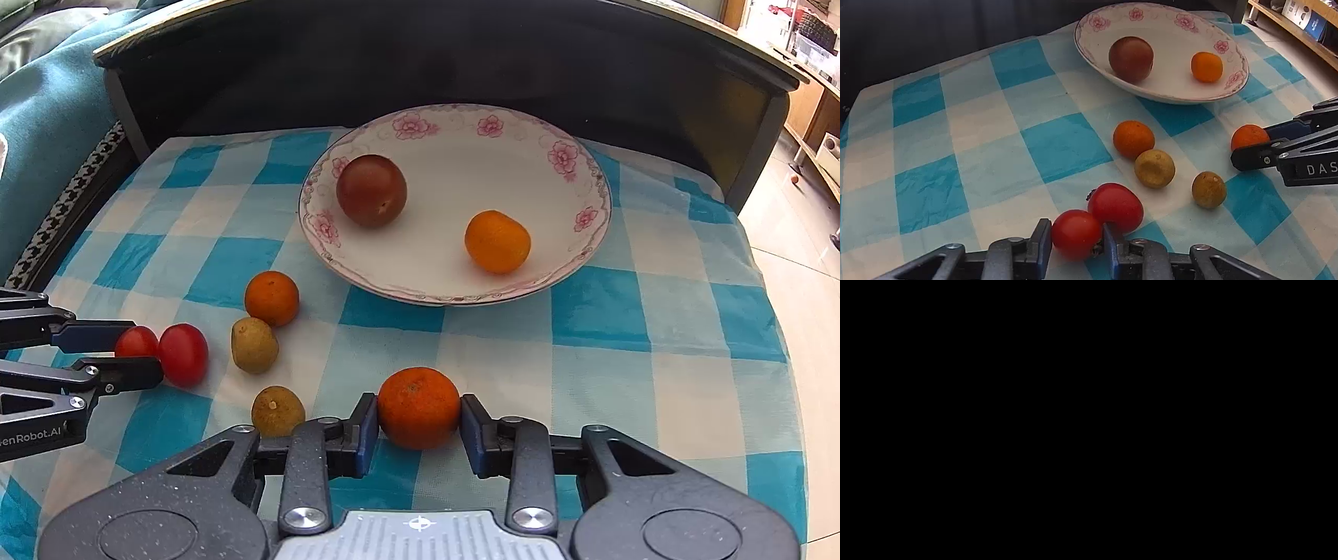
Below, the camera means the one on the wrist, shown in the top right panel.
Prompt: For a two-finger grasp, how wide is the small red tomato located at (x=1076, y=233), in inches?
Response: 1.0 in.

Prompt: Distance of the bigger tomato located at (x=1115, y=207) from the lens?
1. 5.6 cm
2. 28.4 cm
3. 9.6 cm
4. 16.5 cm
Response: 4. 16.5 cm

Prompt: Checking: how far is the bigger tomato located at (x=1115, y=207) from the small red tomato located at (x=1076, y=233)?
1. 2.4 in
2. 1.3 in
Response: 2. 1.3 in

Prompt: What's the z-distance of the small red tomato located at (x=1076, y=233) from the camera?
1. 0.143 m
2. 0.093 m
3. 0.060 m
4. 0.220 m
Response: 1. 0.143 m

